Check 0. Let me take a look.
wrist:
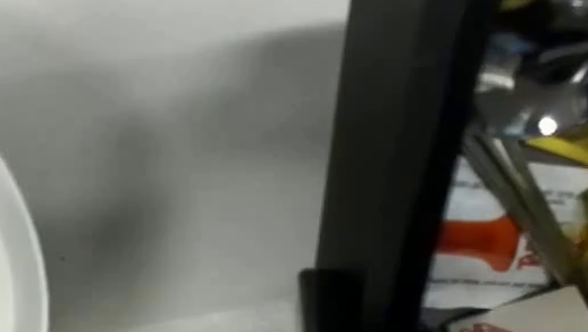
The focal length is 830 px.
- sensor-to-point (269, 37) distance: 211 millimeters
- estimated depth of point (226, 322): 249 millimeters
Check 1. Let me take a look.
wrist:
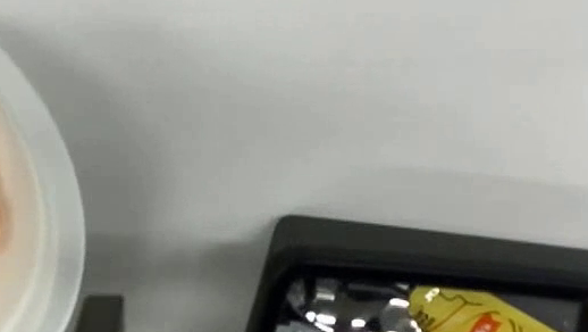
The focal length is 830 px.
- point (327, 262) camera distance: 247 millimeters
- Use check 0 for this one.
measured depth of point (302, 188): 233 millimeters
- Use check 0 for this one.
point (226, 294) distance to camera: 244 millimeters
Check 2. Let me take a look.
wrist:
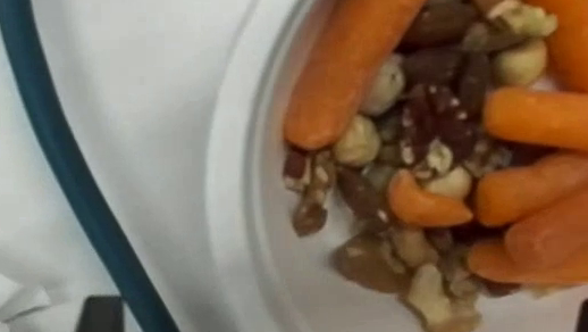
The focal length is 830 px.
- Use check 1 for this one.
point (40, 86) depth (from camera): 245 millimeters
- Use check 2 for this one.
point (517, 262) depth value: 216 millimeters
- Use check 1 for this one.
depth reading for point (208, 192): 272 millimeters
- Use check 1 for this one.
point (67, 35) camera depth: 240 millimeters
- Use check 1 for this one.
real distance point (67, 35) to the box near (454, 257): 132 millimeters
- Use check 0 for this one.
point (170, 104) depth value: 212 millimeters
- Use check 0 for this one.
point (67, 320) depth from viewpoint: 234 millimeters
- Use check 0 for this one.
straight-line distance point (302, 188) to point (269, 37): 45 millimeters
